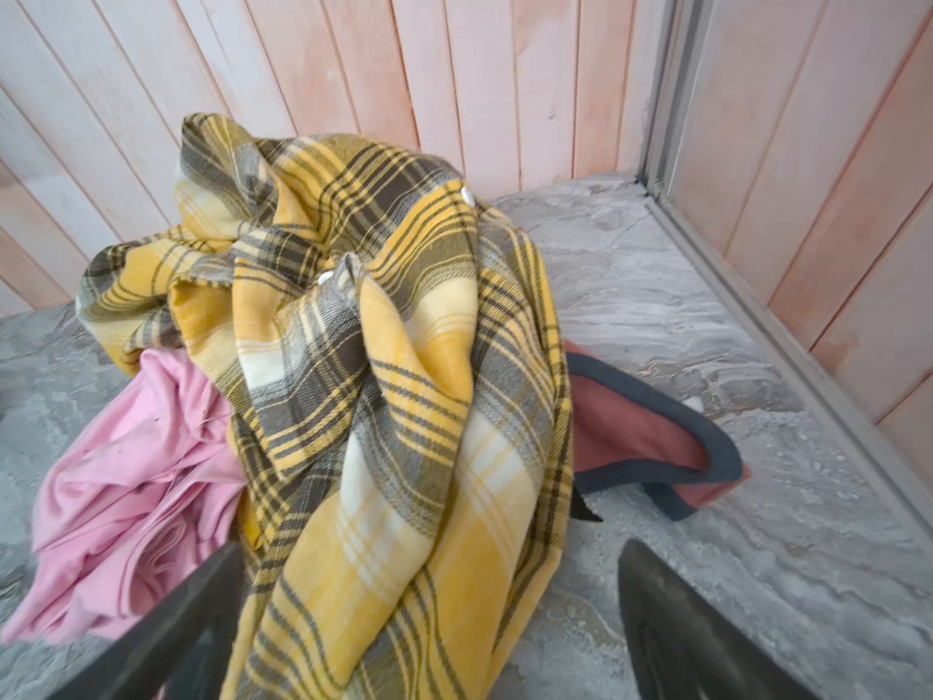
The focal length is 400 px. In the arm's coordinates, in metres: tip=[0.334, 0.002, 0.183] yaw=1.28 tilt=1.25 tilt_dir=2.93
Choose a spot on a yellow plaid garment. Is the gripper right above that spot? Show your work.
Yellow plaid garment: pixel (351, 295)
Going straight down, the gripper lands at: (470, 628)
Gap right in the image ≈ -0.044 m
Gap up in the image ≈ 0.128 m
Image right, in the arm's axes = (cos(yaw), sin(yaw)) = (cos(1.28), sin(1.28)) = (0.287, 0.958)
Image up, in the arm's axes = (-sin(yaw), cos(yaw)) = (-0.958, 0.287)
Move = gap right × image right + gap up × image up = -0.044 × (0.287, 0.958) + 0.128 × (-0.958, 0.287) = (-0.135, -0.005) m
New position = tip + move = (0.334, 0.002) + (-0.135, -0.005) = (0.199, -0.003) m
Length of the move = √((-0.135)² + (-0.005)²) = 0.135 m
Lined up (within 0.02 m)? 0.135 ≥ 0.02, so no
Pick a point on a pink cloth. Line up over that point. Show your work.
Pink cloth: pixel (138, 500)
Going straight down, the gripper lands at: (470, 628)
Gap right in the image ≈ -0.215 m
Gap up in the image ≈ 0.079 m
Image right, in the arm's axes = (cos(yaw), sin(yaw)) = (cos(1.28), sin(1.28)) = (0.287, 0.958)
Image up, in the arm's axes = (-sin(yaw), cos(yaw)) = (-0.958, 0.287)
Move = gap right × image right + gap up × image up = -0.215 × (0.287, 0.958) + 0.079 × (-0.958, 0.287) = (-0.137, -0.183) m
New position = tip + move = (0.334, 0.002) + (-0.137, -0.183) = (0.197, -0.181) m
Length of the move = √((-0.137)² + (-0.183)²) = 0.229 m
Lined up to begin with (within 0.02 m)? 0.229 ≥ 0.02, so no
